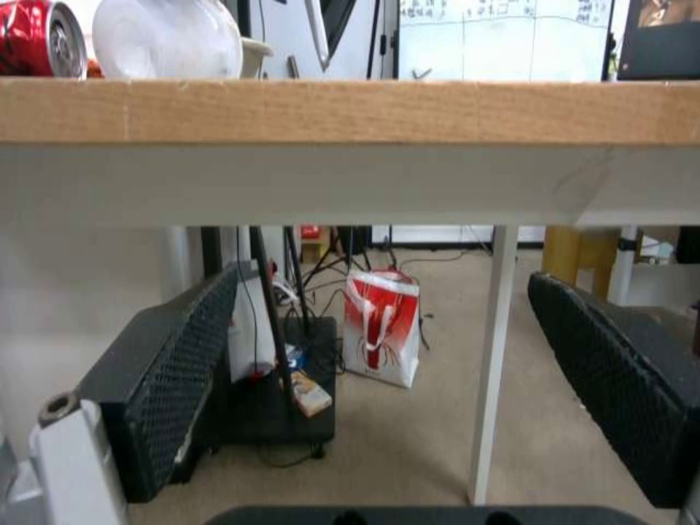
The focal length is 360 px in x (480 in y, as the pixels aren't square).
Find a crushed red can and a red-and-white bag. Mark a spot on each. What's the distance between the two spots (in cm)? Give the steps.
Crushed red can: pixel (42, 42), depth ≈ 26.3 cm
Red-and-white bag: pixel (380, 330), depth ≈ 136.7 cm
Offset across the image ≈ 46.3 cm
Depth offset = 136.7 - 26.3 = 110.4 cm
Straight-line distance = sqrt(offset across the image^2 + depth offset^2) = sqrt(46.3^2 + 110.4^2) = 119.7 cm
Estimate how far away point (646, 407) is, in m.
0.077
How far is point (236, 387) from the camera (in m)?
1.233
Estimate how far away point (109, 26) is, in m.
0.273
